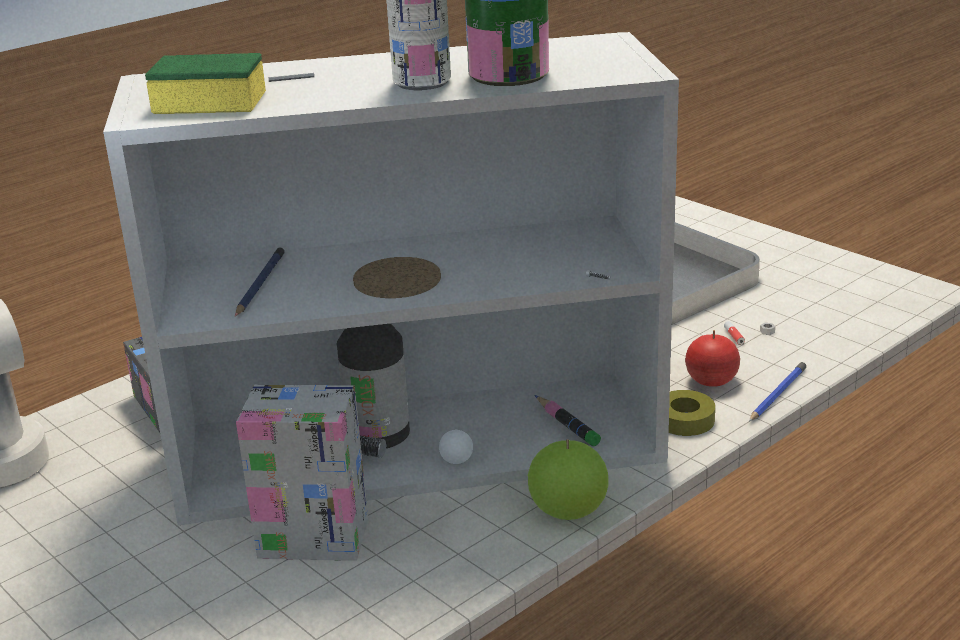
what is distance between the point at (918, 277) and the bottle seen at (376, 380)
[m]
roughly 0.79 metres
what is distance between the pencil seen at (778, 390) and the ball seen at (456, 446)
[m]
roughly 0.38 metres
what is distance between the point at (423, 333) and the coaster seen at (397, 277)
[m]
roughly 0.16 metres
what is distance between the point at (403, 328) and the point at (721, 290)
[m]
roughly 0.46 metres
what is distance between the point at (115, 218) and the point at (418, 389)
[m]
roughly 2.61 metres
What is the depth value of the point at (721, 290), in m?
roughly 1.63 metres
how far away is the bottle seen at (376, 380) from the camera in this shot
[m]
roughly 1.30 metres
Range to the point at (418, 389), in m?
roughly 1.42 metres
